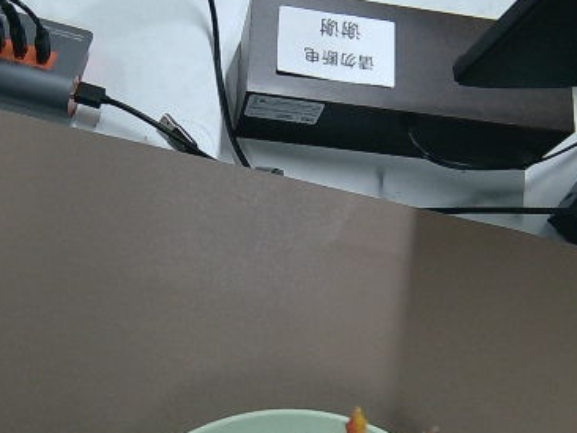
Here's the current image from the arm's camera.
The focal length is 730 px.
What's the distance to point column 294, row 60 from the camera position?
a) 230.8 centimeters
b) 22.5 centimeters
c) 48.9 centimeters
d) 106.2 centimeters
c)

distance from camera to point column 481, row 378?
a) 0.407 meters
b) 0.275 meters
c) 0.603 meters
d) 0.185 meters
a)

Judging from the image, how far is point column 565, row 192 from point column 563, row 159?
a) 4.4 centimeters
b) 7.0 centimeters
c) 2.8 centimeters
c)

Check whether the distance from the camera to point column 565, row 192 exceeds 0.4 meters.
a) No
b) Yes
b)

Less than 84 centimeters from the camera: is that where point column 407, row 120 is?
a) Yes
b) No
a)

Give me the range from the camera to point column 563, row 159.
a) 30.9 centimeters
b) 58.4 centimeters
b)

